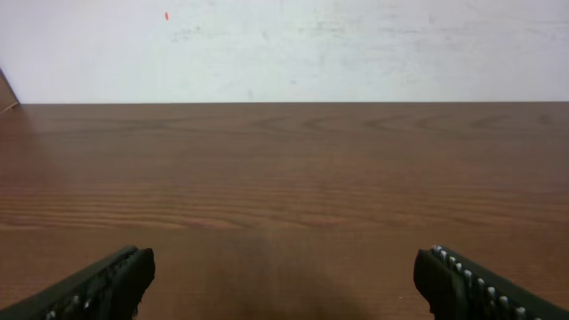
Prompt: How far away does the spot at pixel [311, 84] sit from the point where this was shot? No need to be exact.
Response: About 58 cm.

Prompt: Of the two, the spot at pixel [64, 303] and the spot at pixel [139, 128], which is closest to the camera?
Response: The spot at pixel [64, 303] is nearer the lens.

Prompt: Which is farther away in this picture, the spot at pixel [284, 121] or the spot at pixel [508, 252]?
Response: The spot at pixel [284, 121] is farther.

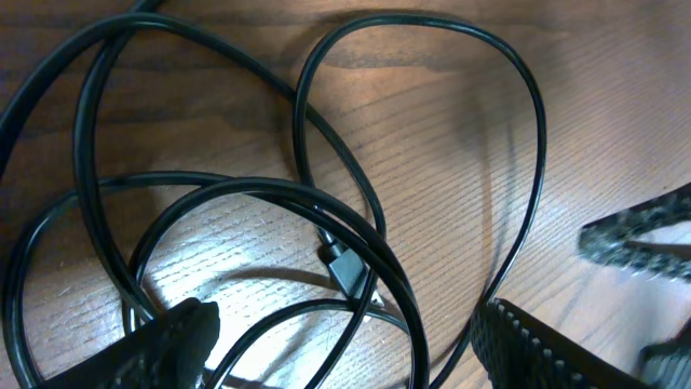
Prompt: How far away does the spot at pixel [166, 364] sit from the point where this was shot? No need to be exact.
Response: About 8 cm.

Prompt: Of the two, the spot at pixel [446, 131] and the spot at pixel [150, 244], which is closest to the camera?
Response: The spot at pixel [150, 244] is nearer the lens.

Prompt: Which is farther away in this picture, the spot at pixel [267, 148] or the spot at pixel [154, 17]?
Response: The spot at pixel [267, 148] is farther.

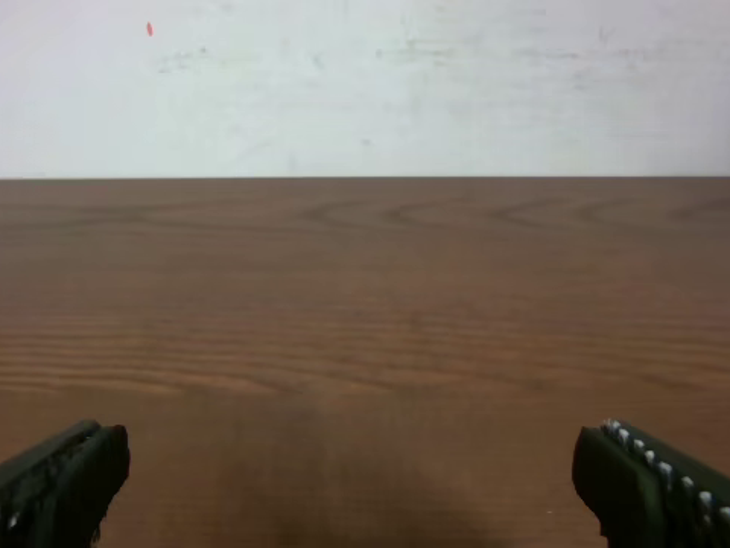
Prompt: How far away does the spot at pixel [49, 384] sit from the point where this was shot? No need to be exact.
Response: About 32 cm.

